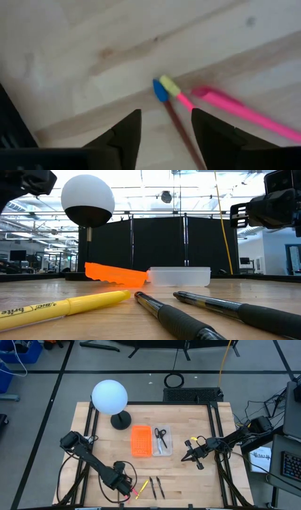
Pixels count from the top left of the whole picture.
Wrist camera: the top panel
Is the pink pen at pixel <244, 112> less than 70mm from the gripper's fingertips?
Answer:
no
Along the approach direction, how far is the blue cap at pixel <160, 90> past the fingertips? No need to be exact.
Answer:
2in
